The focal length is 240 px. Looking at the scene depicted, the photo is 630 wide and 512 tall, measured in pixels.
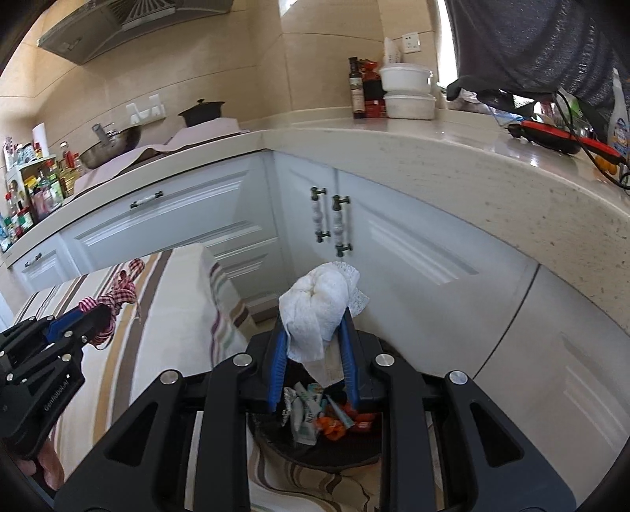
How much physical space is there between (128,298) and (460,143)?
0.29 metres

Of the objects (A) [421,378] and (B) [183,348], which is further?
(B) [183,348]

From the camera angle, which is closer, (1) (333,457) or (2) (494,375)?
(2) (494,375)

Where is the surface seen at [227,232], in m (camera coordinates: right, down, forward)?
(-0.294, -0.073, 0.781)

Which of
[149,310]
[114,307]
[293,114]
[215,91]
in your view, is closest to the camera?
[114,307]

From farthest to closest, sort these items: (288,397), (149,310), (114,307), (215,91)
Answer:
(215,91)
(288,397)
(149,310)
(114,307)

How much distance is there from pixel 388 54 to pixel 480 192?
2.856 feet

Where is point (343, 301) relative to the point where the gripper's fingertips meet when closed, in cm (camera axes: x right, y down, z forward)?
(1.2, -1.5, -1.7)

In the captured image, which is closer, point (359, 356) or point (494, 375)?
point (359, 356)

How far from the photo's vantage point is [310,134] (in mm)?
373

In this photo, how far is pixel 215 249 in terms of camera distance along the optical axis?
2.578 feet

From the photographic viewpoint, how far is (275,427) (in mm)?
345

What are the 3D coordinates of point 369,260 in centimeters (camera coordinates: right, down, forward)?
(9.2, 1.1, 39.8)

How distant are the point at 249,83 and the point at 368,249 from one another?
1151 mm

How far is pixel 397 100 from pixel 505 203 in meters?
0.68

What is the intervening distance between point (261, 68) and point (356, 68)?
0.51 metres

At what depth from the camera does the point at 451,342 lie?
0.26 meters

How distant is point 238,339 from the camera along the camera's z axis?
0.38 meters

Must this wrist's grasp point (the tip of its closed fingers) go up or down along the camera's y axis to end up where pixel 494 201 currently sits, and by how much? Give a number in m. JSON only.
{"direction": "up", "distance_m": 0.074}

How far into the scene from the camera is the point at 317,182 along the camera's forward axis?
18.96 inches

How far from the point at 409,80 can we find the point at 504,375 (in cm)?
77.6

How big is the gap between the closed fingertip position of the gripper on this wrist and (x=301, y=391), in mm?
395

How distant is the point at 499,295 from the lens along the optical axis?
180 millimetres

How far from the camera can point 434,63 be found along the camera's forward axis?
574 mm

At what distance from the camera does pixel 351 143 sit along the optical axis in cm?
28.1

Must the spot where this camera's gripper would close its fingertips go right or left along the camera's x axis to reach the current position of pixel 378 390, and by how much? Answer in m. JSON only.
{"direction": "right", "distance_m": 0.019}

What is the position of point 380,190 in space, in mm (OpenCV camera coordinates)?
(87, -84, 308)
